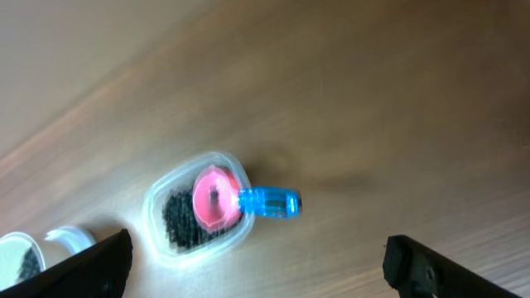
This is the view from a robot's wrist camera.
| the handle @ (273,202) → the pink plastic measuring scoop @ (216,189) length | 9.1 cm |
| the handle width (real) | 3.5 cm |
| the pink plastic measuring scoop distance from lens | 36.0 cm |
| the handle depth estimate | 30.9 cm |
| the handle max extent | 7.5 cm |
